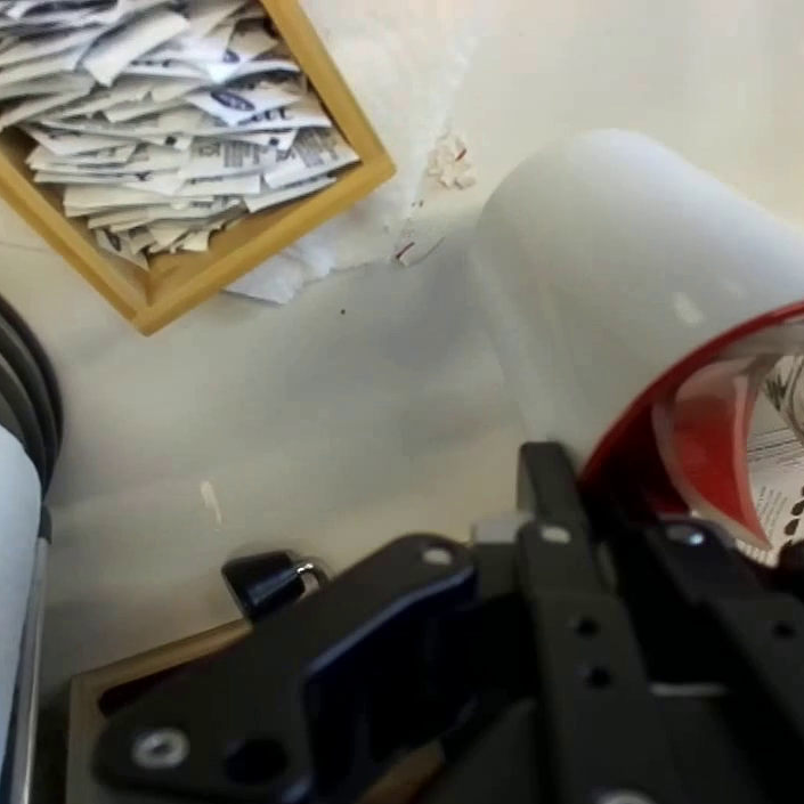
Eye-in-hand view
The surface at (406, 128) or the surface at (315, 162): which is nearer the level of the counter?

the surface at (406, 128)

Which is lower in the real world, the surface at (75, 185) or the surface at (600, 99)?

the surface at (600, 99)

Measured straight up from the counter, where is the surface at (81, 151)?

6.3 centimeters

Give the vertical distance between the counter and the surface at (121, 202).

6.2 centimeters

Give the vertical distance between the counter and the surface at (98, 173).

6.1 centimeters

